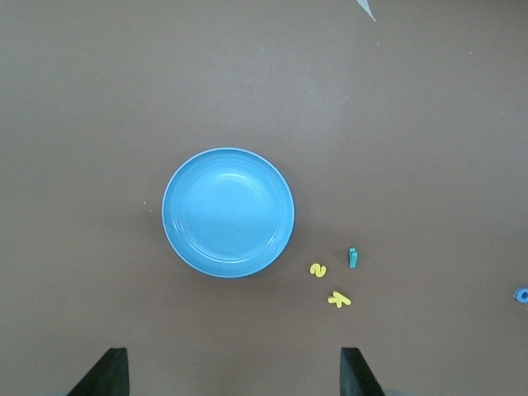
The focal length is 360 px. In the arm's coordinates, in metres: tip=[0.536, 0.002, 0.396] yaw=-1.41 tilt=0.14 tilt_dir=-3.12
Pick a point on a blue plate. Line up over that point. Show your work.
Blue plate: at (227, 202)
Going straight down, the gripper lands at: (256, 202)
Gap right in the image ~ -0.044 m
Gap up in the image ~ 0.001 m
Image right, in the arm's axes = (cos(yaw), sin(yaw)) = (cos(-1.41), sin(-1.41)) = (0.160, -0.987)
Image up, in the arm's axes = (-sin(yaw), cos(yaw)) = (0.987, 0.160)
Move = gap right * image right + gap up * image up = -0.044 * (0.160, -0.987) + 0.001 * (0.987, 0.160) = (-0.006, 0.044) m
Target = tip + move = (0.536, 0.002) + (-0.006, 0.044) = (0.530, 0.046) m
Distance to move = sqrt((-0.006)**2 + 0.044**2) = 0.044 m
Already lined up (within 0.02 m)? 0.044 >= 0.02, so no
